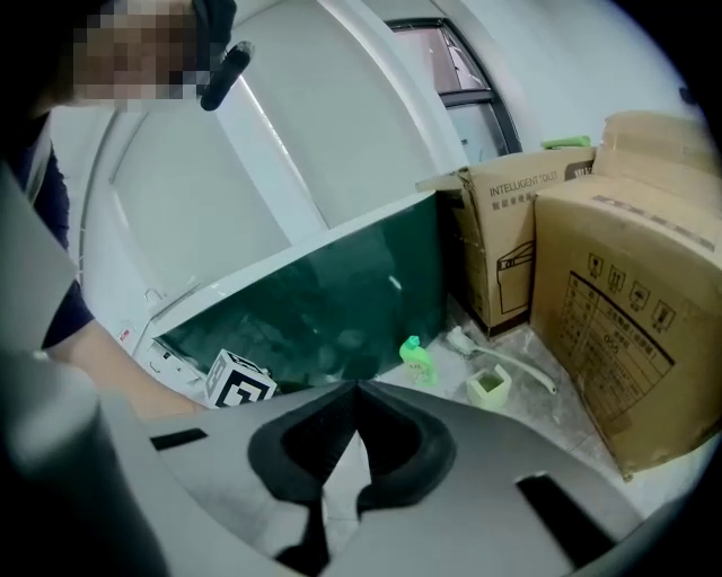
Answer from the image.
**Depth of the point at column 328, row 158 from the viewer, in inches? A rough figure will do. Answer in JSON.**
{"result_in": 33}

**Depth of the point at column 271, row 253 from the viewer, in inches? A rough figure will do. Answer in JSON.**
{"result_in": 42}

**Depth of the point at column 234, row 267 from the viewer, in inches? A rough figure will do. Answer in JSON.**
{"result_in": 43}

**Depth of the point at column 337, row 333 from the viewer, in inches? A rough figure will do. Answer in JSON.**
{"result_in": 17}

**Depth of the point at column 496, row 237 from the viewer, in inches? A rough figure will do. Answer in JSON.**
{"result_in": 13}

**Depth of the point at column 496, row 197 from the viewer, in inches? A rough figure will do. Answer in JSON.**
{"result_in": 11}

